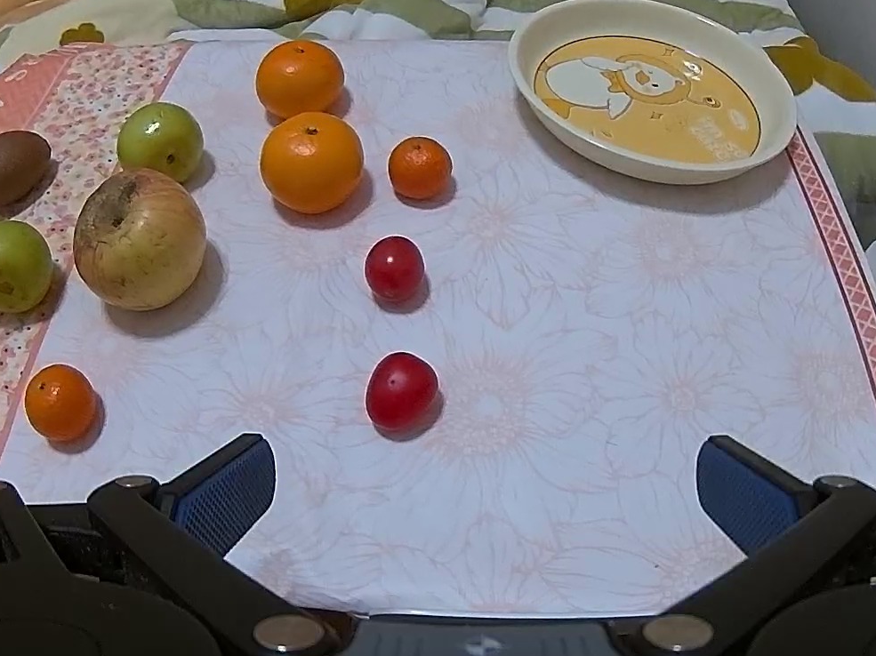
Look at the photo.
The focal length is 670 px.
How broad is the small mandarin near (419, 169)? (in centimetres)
roughly 3.6 cm
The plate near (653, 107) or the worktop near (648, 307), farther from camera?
The plate, by depth.
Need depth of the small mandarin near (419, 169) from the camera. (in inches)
Roughly 14.3 in from the viewpoint.
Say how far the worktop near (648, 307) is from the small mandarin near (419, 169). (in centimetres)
roughly 14.6 cm
